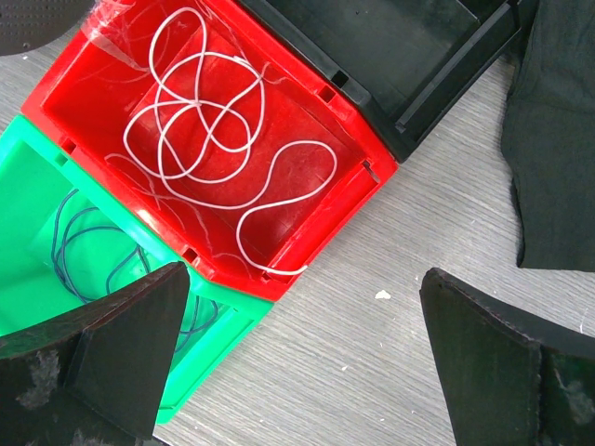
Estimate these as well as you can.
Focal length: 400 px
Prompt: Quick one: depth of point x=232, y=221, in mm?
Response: Approximately 292 millimetres.

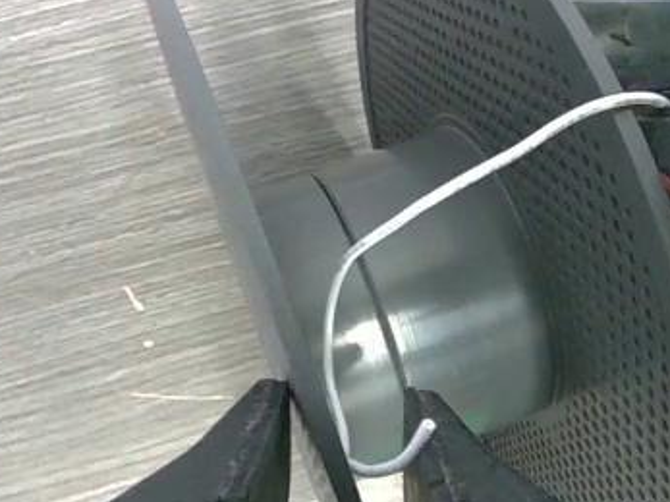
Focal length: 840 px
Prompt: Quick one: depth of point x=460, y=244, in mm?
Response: Approximately 173 millimetres.

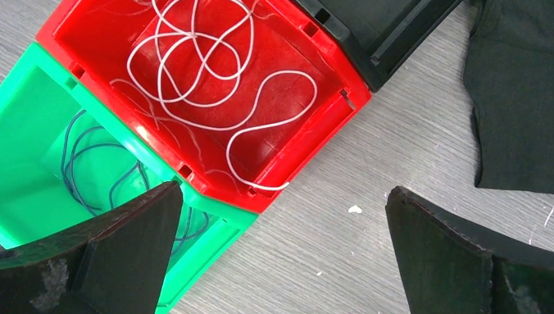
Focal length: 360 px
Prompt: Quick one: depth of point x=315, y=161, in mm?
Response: Approximately 290 millimetres.

